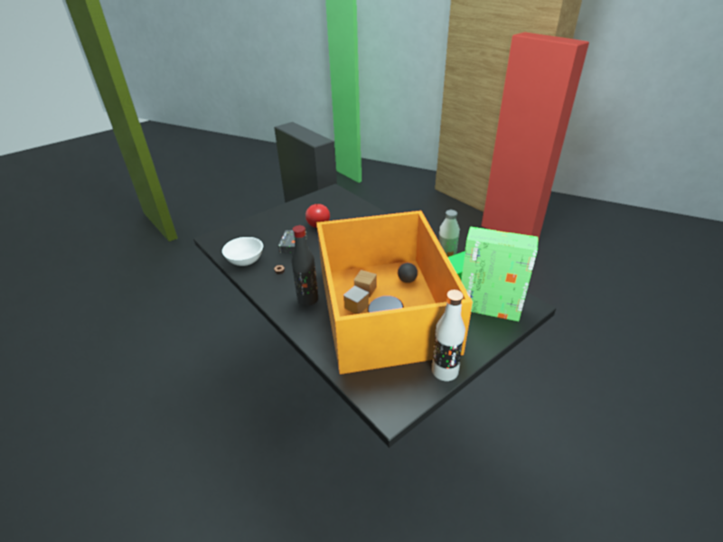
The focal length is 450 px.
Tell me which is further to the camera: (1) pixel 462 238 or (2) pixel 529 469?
(1) pixel 462 238

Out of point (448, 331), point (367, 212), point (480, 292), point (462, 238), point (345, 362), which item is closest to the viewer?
point (448, 331)

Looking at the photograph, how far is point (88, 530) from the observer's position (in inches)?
59.52

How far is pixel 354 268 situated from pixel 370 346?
15.54 inches

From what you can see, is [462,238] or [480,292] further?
[462,238]

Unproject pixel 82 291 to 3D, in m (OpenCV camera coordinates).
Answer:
(-1.569, 0.114, 2.525)

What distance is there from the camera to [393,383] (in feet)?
3.337

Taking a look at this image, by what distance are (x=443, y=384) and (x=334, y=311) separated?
299mm

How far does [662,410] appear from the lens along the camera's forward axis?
1.822 m

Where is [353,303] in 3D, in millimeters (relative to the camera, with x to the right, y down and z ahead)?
(-20, 84, 1175)

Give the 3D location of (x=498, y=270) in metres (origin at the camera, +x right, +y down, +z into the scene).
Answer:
(0.333, -0.001, 1.093)

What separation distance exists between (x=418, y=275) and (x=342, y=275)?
0.224m

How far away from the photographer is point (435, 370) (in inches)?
40.22

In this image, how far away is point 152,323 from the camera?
230.1 cm

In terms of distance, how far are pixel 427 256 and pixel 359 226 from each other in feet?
0.683

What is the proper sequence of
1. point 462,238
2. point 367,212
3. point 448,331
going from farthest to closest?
point 462,238
point 367,212
point 448,331

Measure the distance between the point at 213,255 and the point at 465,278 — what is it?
799 mm

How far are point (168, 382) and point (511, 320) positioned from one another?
1.545 meters

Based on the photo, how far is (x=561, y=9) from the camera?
2.188 m

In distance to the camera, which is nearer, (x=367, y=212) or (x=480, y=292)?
(x=480, y=292)

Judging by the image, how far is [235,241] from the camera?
1.422 meters

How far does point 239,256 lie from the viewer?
55.94 inches

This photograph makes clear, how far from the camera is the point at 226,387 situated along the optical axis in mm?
1971
